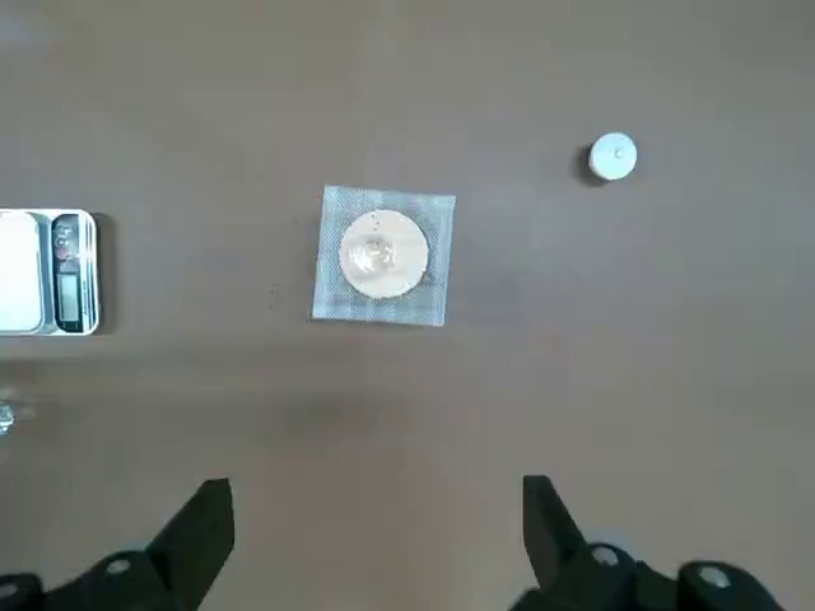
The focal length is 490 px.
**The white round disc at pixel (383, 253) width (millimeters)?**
84 mm

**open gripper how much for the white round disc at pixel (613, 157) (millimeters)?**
51 mm

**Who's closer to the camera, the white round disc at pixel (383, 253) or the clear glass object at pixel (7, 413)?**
The white round disc

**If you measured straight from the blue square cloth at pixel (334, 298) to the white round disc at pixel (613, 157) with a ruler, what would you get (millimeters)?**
348 mm

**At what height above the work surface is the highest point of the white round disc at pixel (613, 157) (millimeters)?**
39 mm

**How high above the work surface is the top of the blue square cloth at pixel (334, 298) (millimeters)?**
128 mm

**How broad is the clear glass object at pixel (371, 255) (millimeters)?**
41 mm

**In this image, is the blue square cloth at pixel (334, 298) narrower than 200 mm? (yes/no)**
Yes

